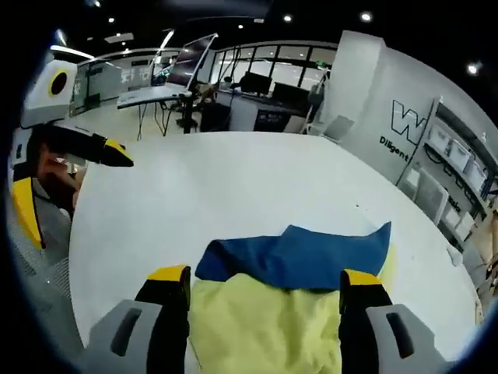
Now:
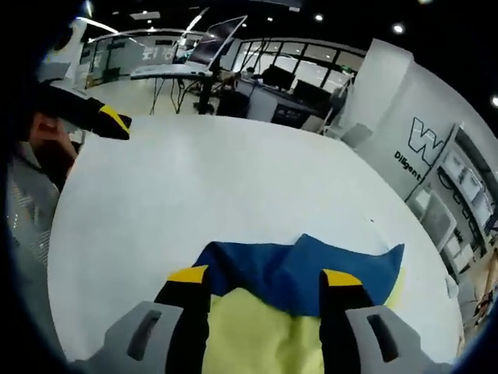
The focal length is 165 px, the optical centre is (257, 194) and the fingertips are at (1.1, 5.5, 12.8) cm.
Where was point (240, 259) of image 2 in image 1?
[238, 251]
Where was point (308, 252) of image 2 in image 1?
[295, 240]
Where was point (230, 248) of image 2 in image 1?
[229, 243]
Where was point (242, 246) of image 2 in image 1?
[238, 240]
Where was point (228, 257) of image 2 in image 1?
[228, 251]
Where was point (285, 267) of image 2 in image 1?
[276, 253]
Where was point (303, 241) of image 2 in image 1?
[290, 231]
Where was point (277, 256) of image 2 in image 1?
[268, 246]
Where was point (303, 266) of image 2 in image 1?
[291, 250]
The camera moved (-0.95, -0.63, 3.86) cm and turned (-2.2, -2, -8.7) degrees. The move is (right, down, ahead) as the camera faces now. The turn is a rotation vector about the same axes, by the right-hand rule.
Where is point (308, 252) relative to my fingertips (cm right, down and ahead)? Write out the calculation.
Same point in image 1: (295, 240)
Lens distortion: too large to triangulate
Depth: about 18.2 cm
Right of the camera: about 6.1 cm
Down from the camera: about 6.9 cm
From the fingertips = (right, down, depth) - fingertips = (6.1, 6.9, 18.2) - (1.1, 5.5, 12.8) = (5.0, 1.4, 5.4) cm
Is that point where the fingertips would close? no
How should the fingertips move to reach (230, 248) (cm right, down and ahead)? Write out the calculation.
Same point in image 1: (229, 243)
Lens distortion: small
With the camera's turn undone = (229, 243) rotated by (2.2, 2, 8.7) degrees = (229, 232)
Shift in y = 232 - 248 = -16 px
Pixels from centre = 232 - 194 = 38 px
Depth = (focal length * move down - pixels from centre * move ahead) / shift = (165 * (-0.63) - 38 * 3.86) / (-16) = (-103.95 - 146.68) / (-16) = -250.63 / (-16) = 15.7 cm
Right of the camera: about -2.7 cm
Down from the camera: about 5.3 cm
From the fingertips = (right, down, depth) - fingertips = (-2.7, 5.3, 15.7) - (1.1, 5.5, 12.8) = (-3.8, -0.2, 2.9) cm
Is that point where the fingertips would close? no
